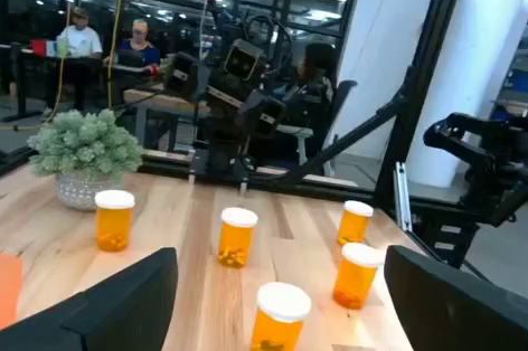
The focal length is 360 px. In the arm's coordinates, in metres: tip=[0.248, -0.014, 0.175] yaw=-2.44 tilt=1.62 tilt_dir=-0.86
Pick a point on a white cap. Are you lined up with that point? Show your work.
White cap: at (283, 299)
Where the gripper would land if lowered vertically: below the picture
Offset right in the picture ≈ 0.037 m
Offset up in the picture ≈ 0.172 m
Picture right, in the arm's axes = (cos(yaw), sin(yaw)) = (cos(-2.44), sin(-2.44)) = (-0.764, -0.645)
Picture up, in the arm's axes = (-sin(yaw), cos(yaw)) = (0.645, -0.764)
Move = offset right * picture right + offset up * picture up = 0.037 * (-0.764, -0.645) + 0.172 * (0.645, -0.764) = (0.083, -0.155) m
New position = tip + move = (0.248, -0.014) + (0.083, -0.155) = (0.331, -0.169) m
Distance to move = sqrt(0.083^2 + (-0.155)^2) = 0.176 m
Lined up (within 0.02 m)? 0.176 >= 0.02, so no
